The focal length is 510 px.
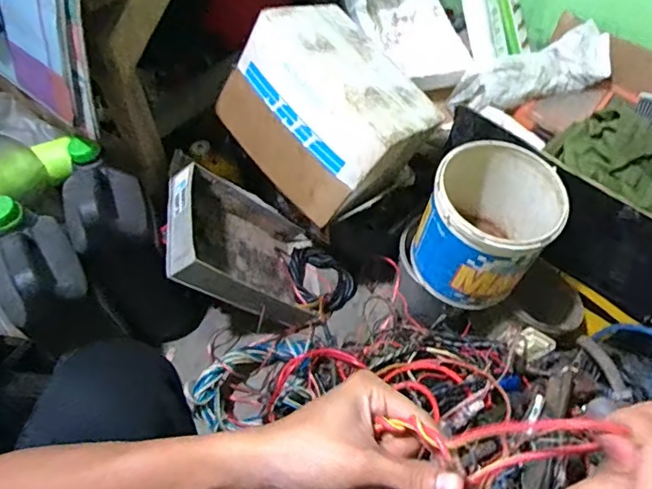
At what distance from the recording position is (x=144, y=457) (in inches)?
12.84

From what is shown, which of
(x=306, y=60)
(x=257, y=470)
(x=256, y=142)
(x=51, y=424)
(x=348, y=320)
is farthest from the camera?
(x=348, y=320)

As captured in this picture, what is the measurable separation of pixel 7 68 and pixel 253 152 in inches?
14.71

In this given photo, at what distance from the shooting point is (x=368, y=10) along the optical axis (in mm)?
953

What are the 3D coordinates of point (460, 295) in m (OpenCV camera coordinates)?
(0.205, 0.077, 0.771)

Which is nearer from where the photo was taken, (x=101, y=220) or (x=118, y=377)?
(x=118, y=377)

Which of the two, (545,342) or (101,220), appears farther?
(545,342)

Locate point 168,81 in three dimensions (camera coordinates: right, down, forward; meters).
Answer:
(-0.297, -0.308, 0.979)

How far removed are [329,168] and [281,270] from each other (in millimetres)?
311

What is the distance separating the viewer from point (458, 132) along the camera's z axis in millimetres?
828

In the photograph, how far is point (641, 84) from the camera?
905mm

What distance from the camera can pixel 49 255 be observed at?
72.4 centimetres

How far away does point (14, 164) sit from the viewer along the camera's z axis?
795mm

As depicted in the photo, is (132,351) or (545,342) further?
(545,342)

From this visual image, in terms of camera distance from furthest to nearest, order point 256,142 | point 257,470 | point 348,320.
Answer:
1. point 348,320
2. point 256,142
3. point 257,470

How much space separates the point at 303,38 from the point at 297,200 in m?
0.232

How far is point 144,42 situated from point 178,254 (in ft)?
0.970

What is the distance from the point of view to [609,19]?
0.922 metres

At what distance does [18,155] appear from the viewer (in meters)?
0.795

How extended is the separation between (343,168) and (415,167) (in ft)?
0.686

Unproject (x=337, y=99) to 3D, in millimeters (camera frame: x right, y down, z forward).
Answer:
(17, -199, 701)

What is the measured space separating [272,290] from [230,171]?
23.7 cm

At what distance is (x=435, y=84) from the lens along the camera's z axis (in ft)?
3.015
